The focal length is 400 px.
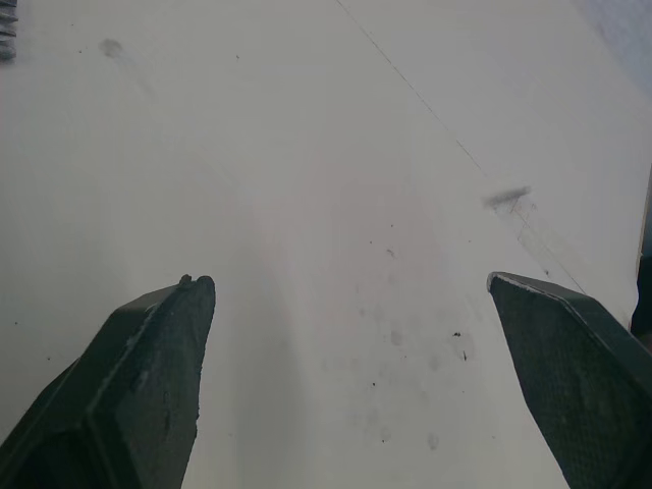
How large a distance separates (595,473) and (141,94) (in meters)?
0.183

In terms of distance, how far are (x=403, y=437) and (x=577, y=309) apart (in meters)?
0.124

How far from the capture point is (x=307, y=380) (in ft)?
0.516

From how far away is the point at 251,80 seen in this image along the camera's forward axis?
194 millimetres

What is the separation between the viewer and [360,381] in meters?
0.169

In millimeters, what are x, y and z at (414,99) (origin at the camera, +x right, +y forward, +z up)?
(56, 260, 95)

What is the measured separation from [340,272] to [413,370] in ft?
0.185

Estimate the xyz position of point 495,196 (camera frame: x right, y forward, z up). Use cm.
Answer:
(11.2, 26.8, 3.3)

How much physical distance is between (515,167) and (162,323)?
0.287m

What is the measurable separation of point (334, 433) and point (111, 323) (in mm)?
114

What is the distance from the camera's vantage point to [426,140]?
251mm

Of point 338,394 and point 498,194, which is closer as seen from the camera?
point 338,394

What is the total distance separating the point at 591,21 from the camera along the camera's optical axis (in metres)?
0.508

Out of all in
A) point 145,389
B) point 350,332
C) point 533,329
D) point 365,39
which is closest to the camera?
point 145,389

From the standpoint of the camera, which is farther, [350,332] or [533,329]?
[350,332]

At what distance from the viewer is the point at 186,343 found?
0.080 m

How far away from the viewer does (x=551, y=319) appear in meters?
0.074

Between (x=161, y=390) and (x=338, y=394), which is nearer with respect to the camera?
(x=161, y=390)

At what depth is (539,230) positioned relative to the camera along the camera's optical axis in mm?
280

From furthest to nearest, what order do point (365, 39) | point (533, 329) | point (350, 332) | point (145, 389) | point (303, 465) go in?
point (365, 39), point (350, 332), point (303, 465), point (533, 329), point (145, 389)

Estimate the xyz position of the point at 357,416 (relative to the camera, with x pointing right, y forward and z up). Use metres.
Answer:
(0.012, 0.163, -0.070)

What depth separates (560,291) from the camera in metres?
0.076

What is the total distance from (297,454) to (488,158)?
227 millimetres
